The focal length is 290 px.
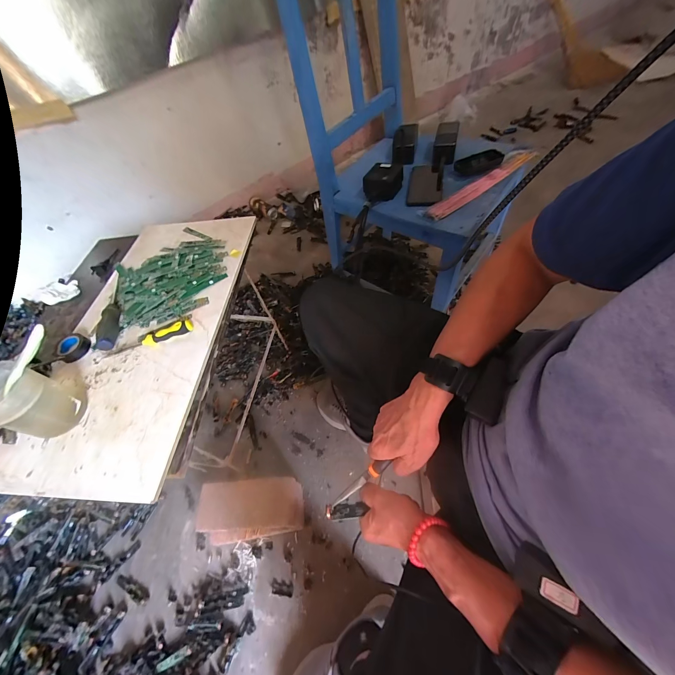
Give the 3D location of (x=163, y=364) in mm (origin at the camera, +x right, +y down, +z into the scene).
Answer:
(-282, 44, 472)

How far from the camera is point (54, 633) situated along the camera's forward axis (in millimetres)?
603

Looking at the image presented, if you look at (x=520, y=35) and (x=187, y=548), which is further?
(x=520, y=35)

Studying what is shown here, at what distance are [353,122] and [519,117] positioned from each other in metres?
1.021

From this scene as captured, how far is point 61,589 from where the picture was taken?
0.662 meters

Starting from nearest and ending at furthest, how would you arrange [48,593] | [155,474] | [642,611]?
1. [642,611]
2. [155,474]
3. [48,593]

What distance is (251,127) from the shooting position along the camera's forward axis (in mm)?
1121

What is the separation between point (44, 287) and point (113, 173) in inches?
20.48

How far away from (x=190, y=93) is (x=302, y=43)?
0.654m

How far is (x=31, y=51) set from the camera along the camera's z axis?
34.55 inches

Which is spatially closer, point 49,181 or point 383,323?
point 383,323

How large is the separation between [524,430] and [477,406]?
0.050m

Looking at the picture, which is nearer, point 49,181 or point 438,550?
point 438,550

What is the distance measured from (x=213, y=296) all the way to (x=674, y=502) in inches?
23.68

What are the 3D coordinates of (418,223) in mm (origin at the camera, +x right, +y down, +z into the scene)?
(169, -238, 608)

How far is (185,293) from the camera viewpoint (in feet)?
1.775

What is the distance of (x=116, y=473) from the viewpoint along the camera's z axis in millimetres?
378

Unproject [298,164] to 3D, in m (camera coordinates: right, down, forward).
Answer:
(-0.167, -0.744, 1.251)

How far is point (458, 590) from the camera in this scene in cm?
26.5

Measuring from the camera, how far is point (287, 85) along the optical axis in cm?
104.3

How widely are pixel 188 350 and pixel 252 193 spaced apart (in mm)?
1046

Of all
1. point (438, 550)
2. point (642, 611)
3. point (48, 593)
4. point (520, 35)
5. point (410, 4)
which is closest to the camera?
point (642, 611)

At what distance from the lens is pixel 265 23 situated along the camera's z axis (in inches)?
39.08
